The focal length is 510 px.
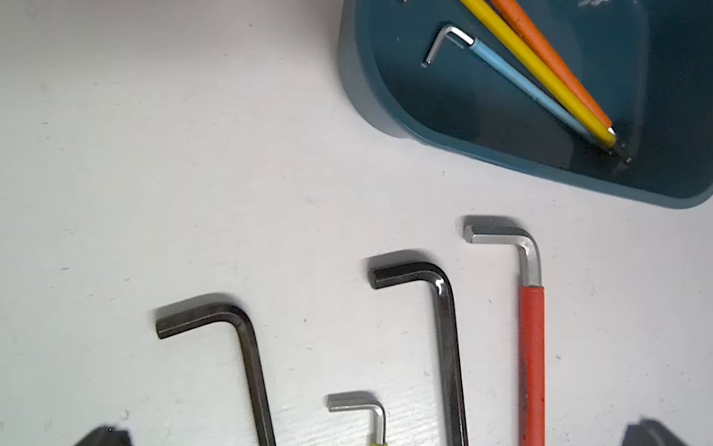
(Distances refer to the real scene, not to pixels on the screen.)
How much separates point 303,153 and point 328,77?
0.134ft

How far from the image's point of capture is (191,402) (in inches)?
10.14

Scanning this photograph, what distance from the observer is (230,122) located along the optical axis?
0.838ft

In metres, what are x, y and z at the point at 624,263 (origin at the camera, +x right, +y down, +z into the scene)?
(0.184, 0.024, 0.350)

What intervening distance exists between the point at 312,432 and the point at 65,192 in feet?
0.529

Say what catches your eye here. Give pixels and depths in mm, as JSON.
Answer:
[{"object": "storage box", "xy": [686, 37], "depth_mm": 318}]

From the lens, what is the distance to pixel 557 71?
307mm

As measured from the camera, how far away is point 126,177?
0.242 meters

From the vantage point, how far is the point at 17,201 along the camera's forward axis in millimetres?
228

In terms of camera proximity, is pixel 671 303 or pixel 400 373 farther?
pixel 671 303

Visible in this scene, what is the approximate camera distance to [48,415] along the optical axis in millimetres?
238

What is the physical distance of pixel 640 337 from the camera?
35.6cm

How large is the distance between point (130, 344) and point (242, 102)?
0.385 feet

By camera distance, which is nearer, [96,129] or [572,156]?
[96,129]

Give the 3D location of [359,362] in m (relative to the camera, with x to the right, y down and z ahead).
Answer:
(0.002, 0.068, 0.286)

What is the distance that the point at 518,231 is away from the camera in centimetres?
30.9

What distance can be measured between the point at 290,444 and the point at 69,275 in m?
0.130

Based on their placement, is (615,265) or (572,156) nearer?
(572,156)
